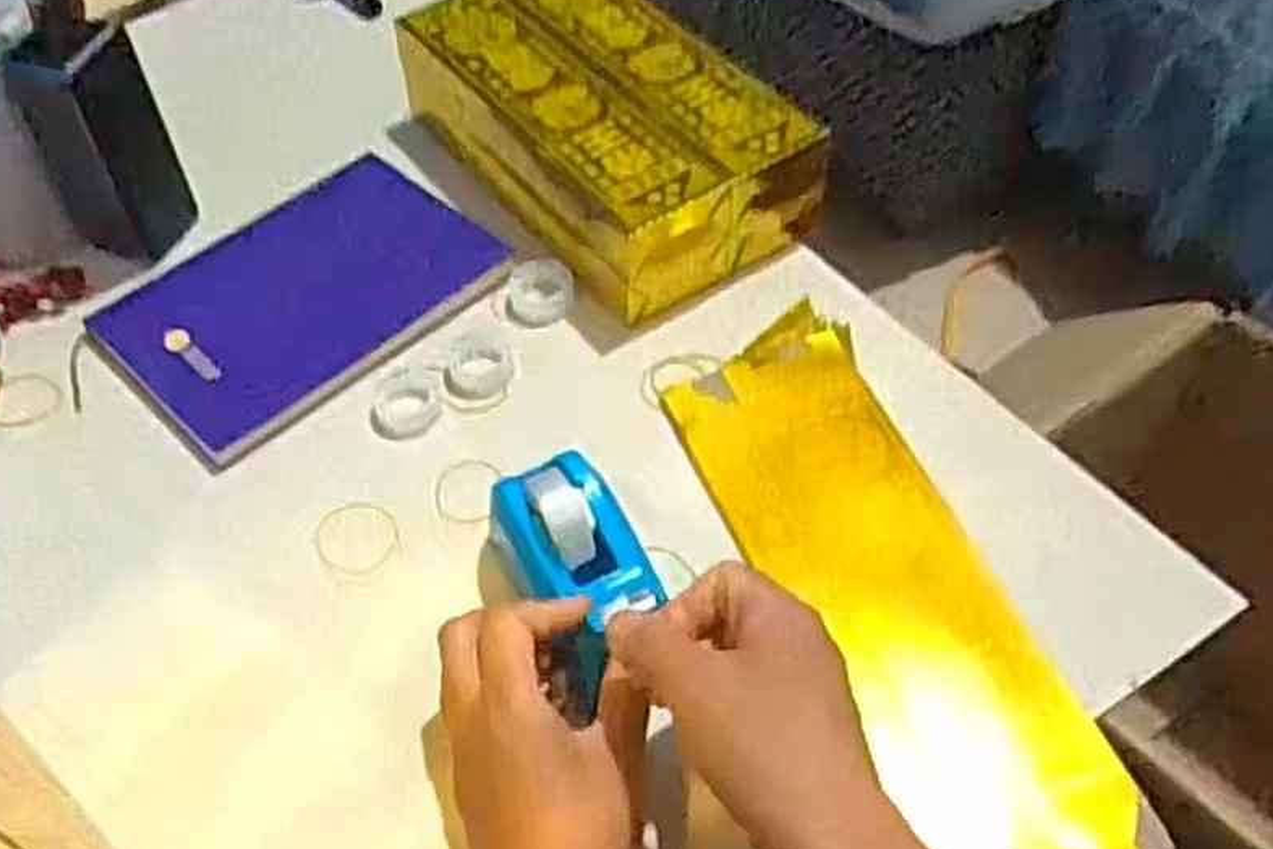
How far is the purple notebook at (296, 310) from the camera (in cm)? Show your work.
Endpoints: (146, 400), (443, 201)
Actual span ≈ 21.0 cm
Span in pixels = sqrt((443 - 146)^2 + (400 - 201)^2) = 358 px
Focal length ≈ 1150 px
Depth = focal length * actual span / span in pixels = 1150 * 21.0 / 358 = 67.5 cm
